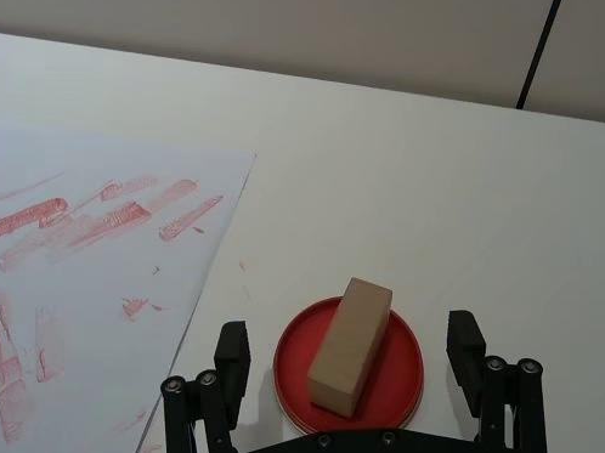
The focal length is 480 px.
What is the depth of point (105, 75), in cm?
33.1
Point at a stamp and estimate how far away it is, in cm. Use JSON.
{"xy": [351, 349], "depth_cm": 17.9}
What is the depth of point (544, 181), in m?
0.292
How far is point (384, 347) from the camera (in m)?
0.208
